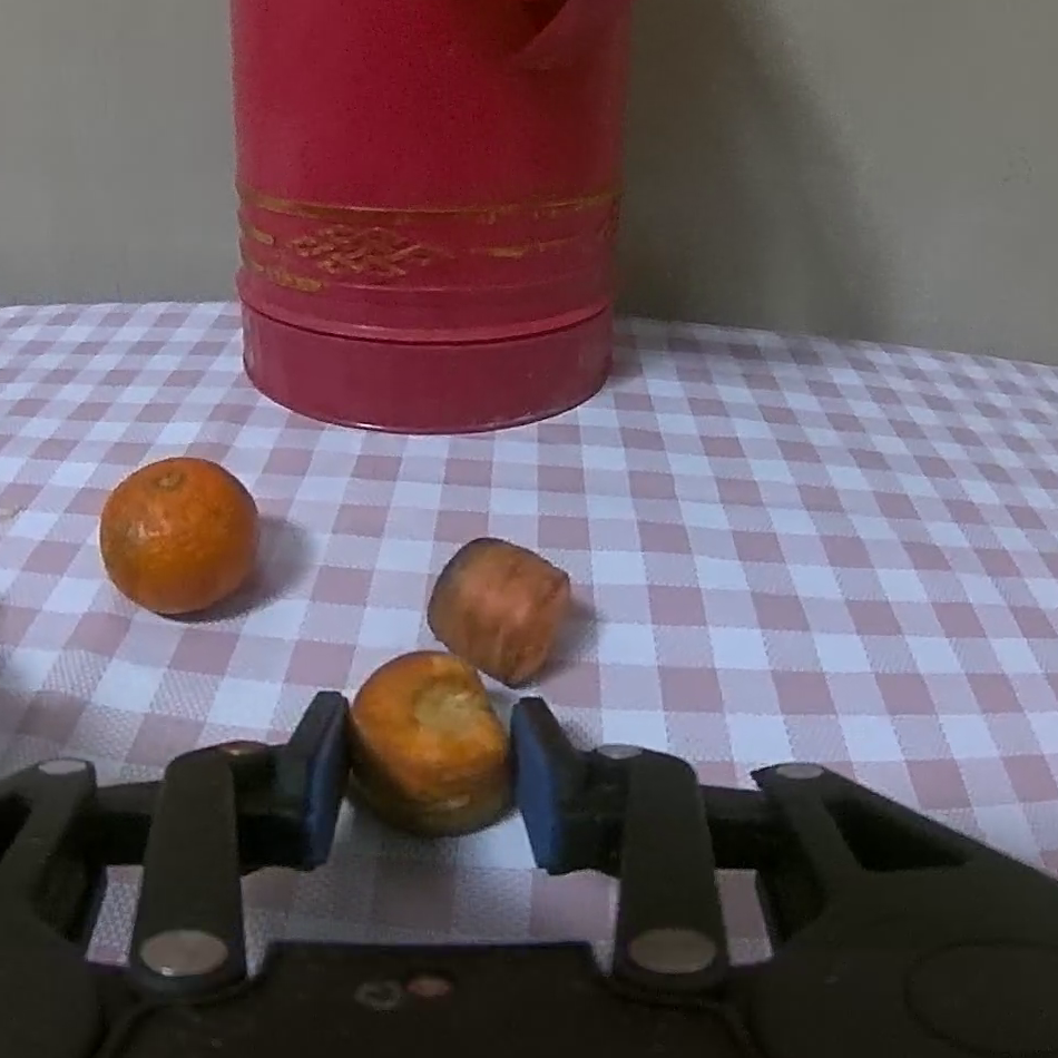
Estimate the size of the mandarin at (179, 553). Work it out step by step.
Physical span ≈ 4.1 cm
Endpoints: (179, 457), (179, 617)
Apparent span = 617 − 457 = 160 px
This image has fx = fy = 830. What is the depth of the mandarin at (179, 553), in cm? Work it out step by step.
Distance = focal length × physical span ÷ apparent span = 830 × 4.1 ÷ 160 = 21.3 cm
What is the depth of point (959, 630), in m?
0.204
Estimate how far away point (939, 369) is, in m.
0.357
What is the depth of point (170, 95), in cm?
37.7
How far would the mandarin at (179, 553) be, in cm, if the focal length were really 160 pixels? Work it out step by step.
Distance = focal length × physical span ÷ apparent span = 160 × 4.1 ÷ 160 = 4.1 cm
